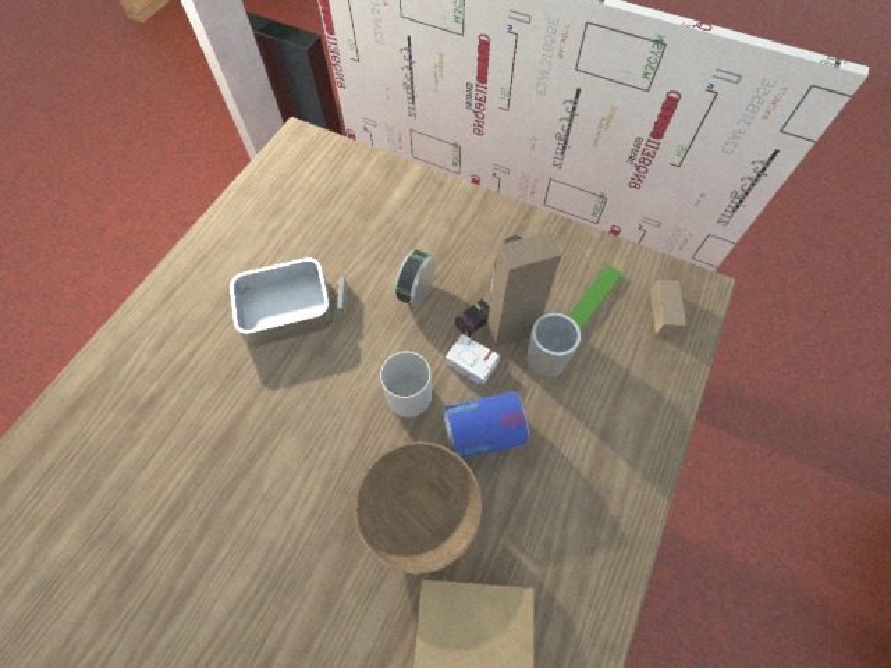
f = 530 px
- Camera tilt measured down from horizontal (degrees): 62°
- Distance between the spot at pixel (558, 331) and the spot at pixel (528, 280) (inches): 5.6 inches
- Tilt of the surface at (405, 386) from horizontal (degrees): 1°
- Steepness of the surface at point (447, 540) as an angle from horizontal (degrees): 50°
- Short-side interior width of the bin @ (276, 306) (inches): 4.1 inches
